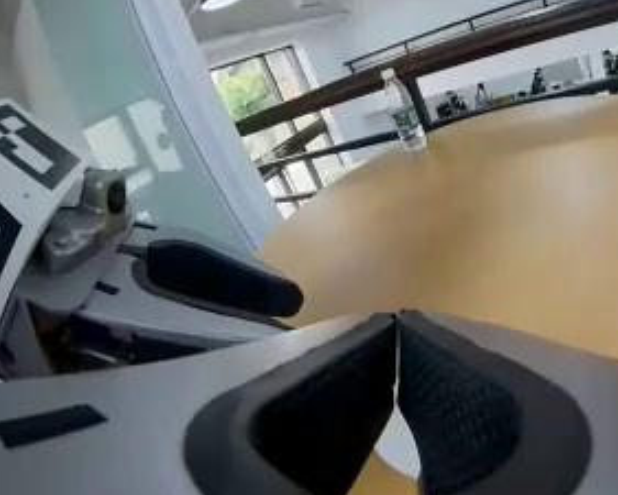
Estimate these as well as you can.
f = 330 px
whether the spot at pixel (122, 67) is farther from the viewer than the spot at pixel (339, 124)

No

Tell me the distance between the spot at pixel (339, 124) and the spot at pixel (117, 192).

About 6599 millimeters

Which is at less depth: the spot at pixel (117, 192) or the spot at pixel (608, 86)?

The spot at pixel (117, 192)

